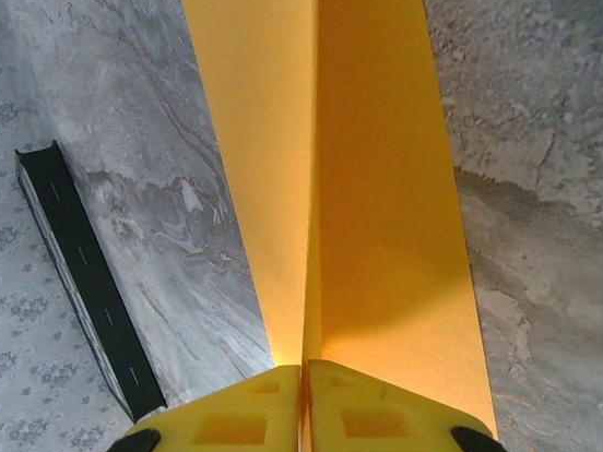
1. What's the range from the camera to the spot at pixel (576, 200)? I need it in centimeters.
Close to 7.6 cm.
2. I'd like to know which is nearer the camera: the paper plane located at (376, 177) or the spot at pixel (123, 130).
The nearer one is the paper plane located at (376, 177).
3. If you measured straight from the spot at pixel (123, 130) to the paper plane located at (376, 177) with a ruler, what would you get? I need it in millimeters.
Approximately 218 mm.
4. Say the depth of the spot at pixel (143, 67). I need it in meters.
0.210 m.
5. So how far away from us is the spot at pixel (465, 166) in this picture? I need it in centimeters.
Looks like 9.1 cm.
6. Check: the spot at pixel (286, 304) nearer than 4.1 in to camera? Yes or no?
no
